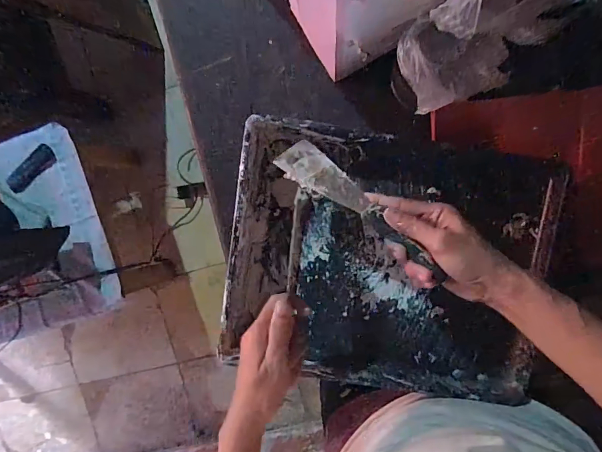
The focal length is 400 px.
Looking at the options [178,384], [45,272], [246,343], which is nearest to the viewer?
[246,343]

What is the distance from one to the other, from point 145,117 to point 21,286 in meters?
0.63

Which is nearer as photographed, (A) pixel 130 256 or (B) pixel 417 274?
(B) pixel 417 274

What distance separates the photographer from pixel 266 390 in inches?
13.69

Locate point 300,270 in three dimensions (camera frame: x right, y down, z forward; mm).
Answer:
(0, 57, 509)

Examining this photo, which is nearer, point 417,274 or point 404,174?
point 417,274

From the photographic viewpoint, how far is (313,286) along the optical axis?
499 mm

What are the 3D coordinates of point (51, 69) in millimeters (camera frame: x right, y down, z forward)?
(-720, -449, 1193)

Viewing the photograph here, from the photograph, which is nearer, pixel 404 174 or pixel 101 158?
pixel 404 174

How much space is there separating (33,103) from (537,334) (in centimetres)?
138.0

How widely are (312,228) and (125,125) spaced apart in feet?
3.48

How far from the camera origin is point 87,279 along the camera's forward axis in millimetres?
1064

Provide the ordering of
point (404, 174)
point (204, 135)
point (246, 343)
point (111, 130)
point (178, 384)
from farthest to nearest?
point (178, 384) > point (111, 130) > point (204, 135) > point (404, 174) > point (246, 343)

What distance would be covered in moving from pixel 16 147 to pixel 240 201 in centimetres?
90.8

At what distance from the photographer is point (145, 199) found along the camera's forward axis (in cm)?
139.6

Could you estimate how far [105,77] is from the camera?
1.27 m

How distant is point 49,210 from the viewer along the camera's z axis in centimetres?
108.0

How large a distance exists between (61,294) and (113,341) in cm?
44.0

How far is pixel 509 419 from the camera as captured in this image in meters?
0.40

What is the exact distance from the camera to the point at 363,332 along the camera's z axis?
0.48m

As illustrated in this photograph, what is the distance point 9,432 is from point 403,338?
1.80 meters

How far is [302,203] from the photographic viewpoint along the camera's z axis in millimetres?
500

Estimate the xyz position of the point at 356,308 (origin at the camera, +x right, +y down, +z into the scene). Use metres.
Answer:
(0.068, 0.100, 0.480)
